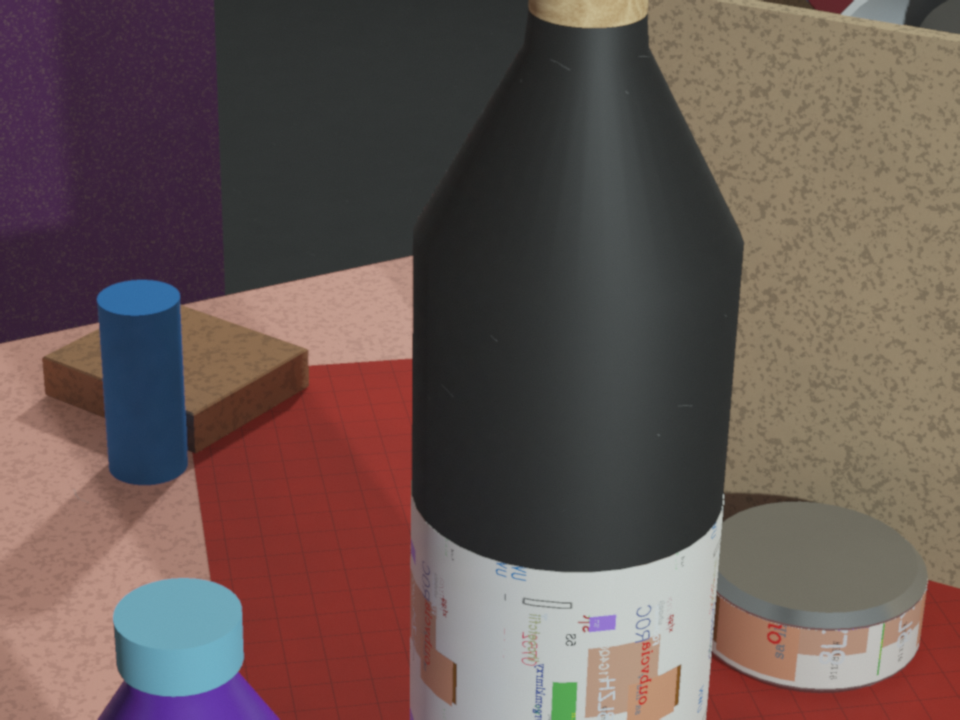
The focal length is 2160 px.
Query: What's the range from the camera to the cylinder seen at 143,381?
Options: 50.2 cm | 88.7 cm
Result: 88.7 cm
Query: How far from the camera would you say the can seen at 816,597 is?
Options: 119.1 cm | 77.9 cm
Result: 77.9 cm
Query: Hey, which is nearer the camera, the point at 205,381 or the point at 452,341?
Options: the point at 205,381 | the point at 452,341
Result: the point at 452,341
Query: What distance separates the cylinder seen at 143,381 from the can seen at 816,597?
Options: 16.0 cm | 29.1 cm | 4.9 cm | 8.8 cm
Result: 29.1 cm
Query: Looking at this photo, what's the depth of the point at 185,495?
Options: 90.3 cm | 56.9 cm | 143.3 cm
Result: 90.3 cm
